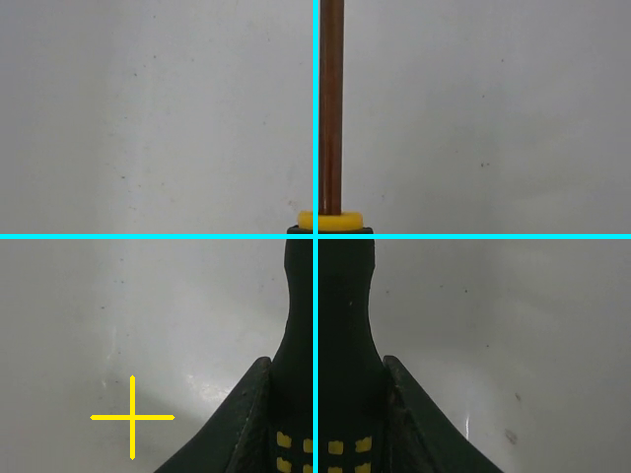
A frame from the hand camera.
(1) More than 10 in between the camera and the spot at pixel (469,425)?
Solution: No.
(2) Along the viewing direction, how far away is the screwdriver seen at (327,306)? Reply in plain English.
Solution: Its depth is about 2.9 in.
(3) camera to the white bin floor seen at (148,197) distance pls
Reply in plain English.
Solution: Estimated at 5.5 in.
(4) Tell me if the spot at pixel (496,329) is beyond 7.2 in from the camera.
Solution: No.
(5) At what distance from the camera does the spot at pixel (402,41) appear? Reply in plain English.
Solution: The spot at pixel (402,41) sits about 5.0 in away.
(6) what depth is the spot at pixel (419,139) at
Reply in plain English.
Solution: I'd estimate 5.0 in.
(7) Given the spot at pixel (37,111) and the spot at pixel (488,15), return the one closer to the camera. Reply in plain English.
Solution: Should be the spot at pixel (488,15).
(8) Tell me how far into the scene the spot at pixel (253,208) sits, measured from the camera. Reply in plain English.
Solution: It's roughly 5.3 in from the lens.
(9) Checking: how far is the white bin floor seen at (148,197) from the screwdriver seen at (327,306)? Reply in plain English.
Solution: Just about 3.7 in.
